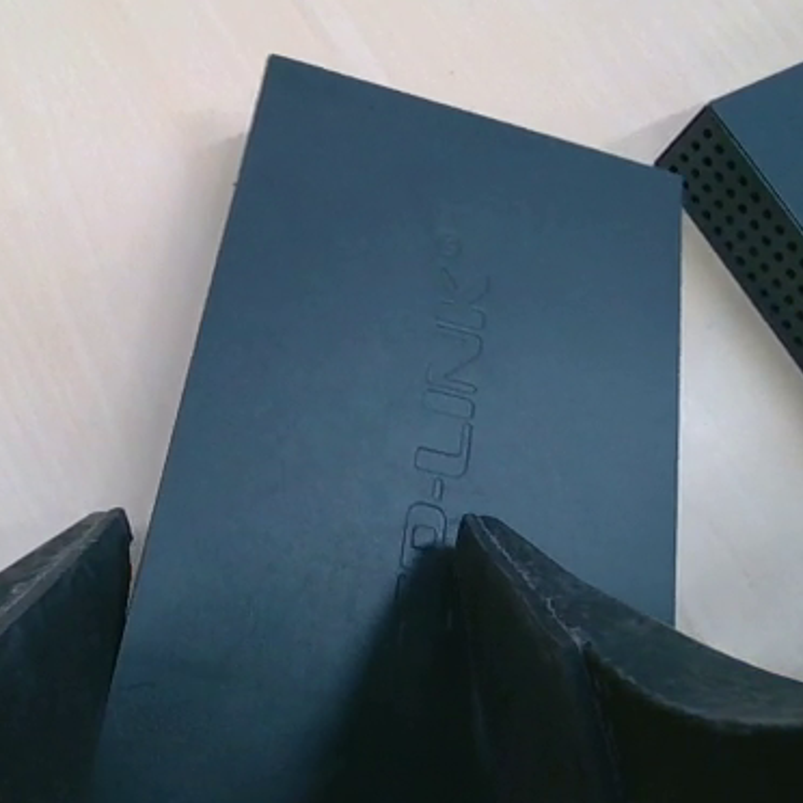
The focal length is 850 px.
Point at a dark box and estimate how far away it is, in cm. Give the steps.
Pixel: (441, 327)
Edge pixels: (168, 451), (674, 574)
Span in the image = √((674 - 168)² + (574 - 451)²) = 521 px
Physical span ≈ 9.7 cm
Depth = focal length × physical span / span in the image = 850 × 9.7 / 521 = 15.8 cm
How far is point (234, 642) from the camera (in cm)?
13.9
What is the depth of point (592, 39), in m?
0.237
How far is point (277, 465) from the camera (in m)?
0.150
